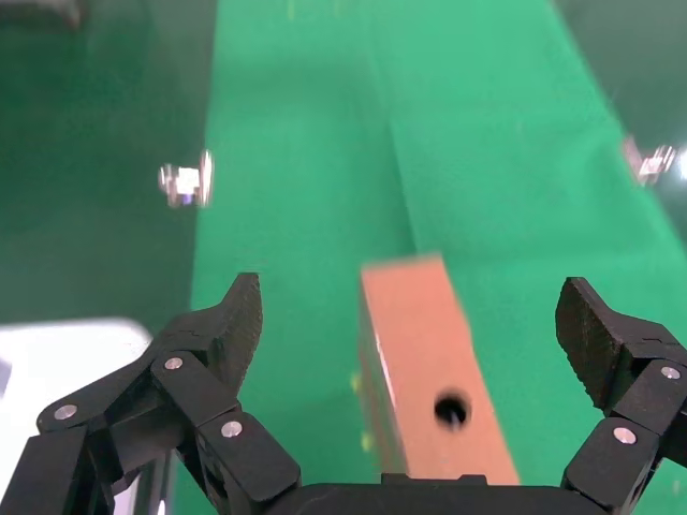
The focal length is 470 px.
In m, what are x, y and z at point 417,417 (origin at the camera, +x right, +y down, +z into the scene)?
(0.036, 0.079, 0.228)

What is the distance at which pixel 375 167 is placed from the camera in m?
0.64

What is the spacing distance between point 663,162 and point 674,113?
102 mm

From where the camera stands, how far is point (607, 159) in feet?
1.98

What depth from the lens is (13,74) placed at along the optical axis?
1.70 metres

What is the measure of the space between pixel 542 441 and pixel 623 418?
411 millimetres

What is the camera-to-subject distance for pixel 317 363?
1.663 ft

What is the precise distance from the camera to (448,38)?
2.496 ft

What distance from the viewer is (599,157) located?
1.997ft

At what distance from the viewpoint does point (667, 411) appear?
8.4 cm

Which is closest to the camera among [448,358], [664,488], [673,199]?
[448,358]

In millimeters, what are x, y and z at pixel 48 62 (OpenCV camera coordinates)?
(-1019, -677, 1713)

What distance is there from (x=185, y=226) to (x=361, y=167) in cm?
24.8

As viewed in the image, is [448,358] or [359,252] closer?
[448,358]

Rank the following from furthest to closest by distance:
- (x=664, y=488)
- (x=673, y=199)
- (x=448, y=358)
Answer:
(x=673, y=199)
(x=664, y=488)
(x=448, y=358)

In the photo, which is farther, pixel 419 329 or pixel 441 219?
pixel 441 219

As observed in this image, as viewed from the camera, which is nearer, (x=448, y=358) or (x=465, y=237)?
(x=448, y=358)

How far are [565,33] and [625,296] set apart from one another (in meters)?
0.48

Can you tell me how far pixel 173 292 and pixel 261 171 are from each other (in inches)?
7.76

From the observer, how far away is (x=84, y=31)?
70.15 inches

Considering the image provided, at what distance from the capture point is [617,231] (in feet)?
1.77

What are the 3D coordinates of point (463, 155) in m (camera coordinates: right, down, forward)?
(0.165, -0.141, 0.633)

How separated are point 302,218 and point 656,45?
629 mm
